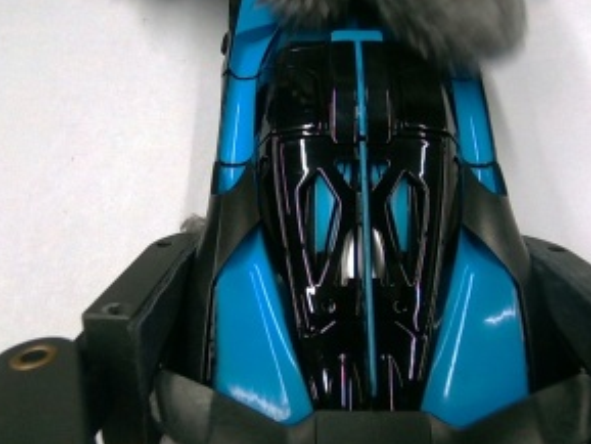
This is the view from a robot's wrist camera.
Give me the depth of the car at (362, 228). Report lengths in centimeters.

7.2 cm

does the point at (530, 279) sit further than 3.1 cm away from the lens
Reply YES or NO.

YES

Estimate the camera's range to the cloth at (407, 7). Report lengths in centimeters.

8.0 cm

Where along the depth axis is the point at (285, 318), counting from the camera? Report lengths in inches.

2.7 in

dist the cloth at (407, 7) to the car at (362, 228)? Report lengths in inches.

1.6 in

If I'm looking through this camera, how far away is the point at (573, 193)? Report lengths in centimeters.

11.7 cm

